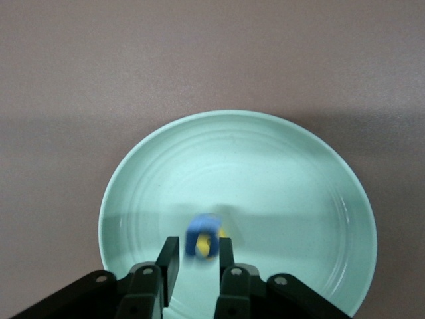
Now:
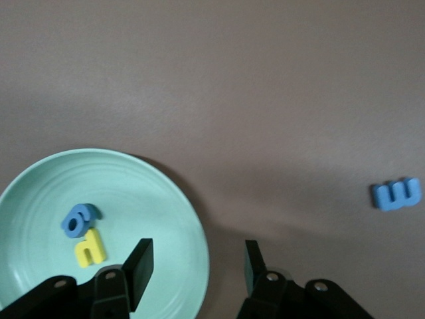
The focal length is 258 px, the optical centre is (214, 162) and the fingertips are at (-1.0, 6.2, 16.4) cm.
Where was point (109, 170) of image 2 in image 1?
[212, 140]
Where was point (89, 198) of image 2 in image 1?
[195, 180]
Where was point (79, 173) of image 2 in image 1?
[177, 152]
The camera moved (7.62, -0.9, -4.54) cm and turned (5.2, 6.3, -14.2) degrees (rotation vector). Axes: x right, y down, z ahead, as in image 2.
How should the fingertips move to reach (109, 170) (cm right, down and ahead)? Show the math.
In image 1: (212, 140)
Lens distortion: small
With the camera's turn undone = (212, 140) rotated by (-5.2, -6.3, 14.2) degrees = (186, 160)
Shift in x = 186 - 109 = 77 px
Pixels from centre = 186 - 214 = -28 px
Depth = (focal length * move right - pixels from centre * move ahead) / shift = (258 * 7.62 - (-28) * (-4.54)) / 77 = (1965.96 - 127.12) / 77 = 1838.84 / 77 = 23.9 cm
Right of the camera = (x - centre x) * depth / focal length = (109 - 214) * 23.9 / 258 = -9.7 cm
Down from the camera = (y - centre y) * depth / focal length = (170 - 162) * 23.9 / 258 = 0.7 cm
From the fingertips = (right, down, depth) - fingertips = (-9.7, 0.7, 23.9) - (-1.0, 6.2, 16.4) = (-8.7, -5.5, 7.5) cm
Between the fingers? no
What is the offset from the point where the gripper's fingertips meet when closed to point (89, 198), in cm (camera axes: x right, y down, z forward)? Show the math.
In image 1: (195, 180)
Lens distortion: small
With the camera's turn undone = (195, 180) rotated by (-5.2, -6.3, 14.2) degrees = (159, 195)
Shift in x = 159 - 89 = 70 px
Pixels from centre = 159 - 214 = -55 px
Depth = (focal length * move right - pixels from centre * move ahead) / shift = (258 * 7.62 - (-55) * (-4.54)) / 70 = (1965.96 - 249.7) / 70 = 1716.26 / 70 = 24.5 cm
Right of the camera = (x - centre x) * depth / focal length = (89 - 214) * 24.5 / 258 = -11.9 cm
Down from the camera = (y - centre y) * depth / focal length = (198 - 162) * 24.5 / 258 = 3.4 cm
From the fingertips = (right, down, depth) - fingertips = (-11.9, 3.4, 24.5) - (-1.0, 6.2, 16.4) = (-10.9, -2.8, 8.1) cm
Between the fingers? no
